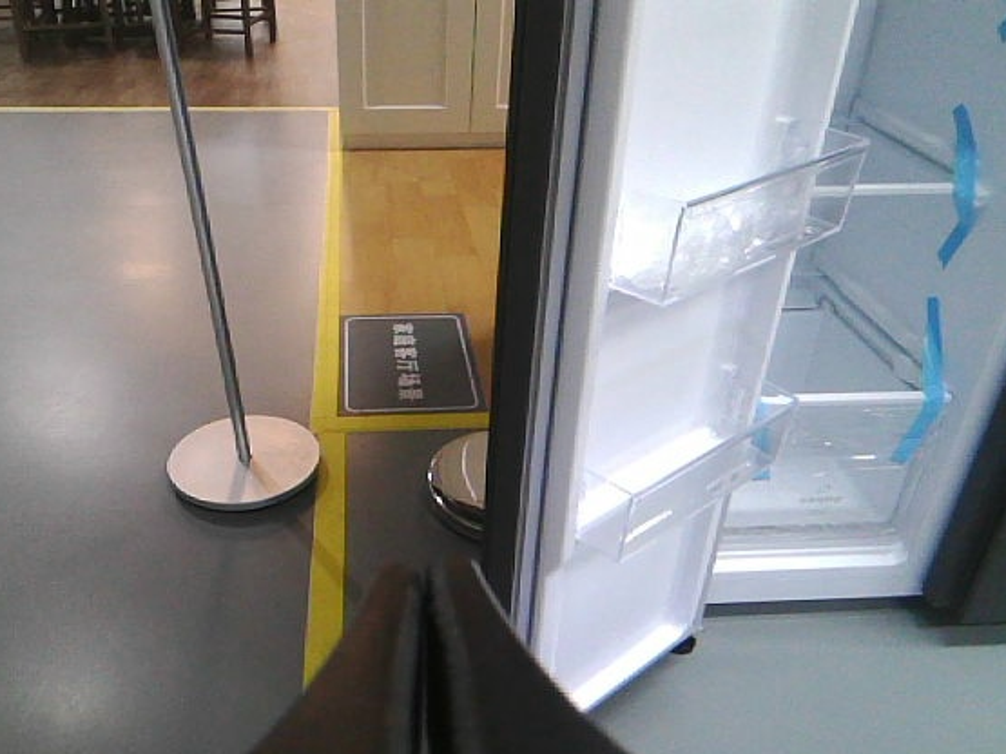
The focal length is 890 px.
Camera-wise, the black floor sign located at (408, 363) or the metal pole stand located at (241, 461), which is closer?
metal pole stand
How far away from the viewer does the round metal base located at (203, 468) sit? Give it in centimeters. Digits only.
160.5
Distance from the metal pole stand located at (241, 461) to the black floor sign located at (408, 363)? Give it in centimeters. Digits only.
51.4
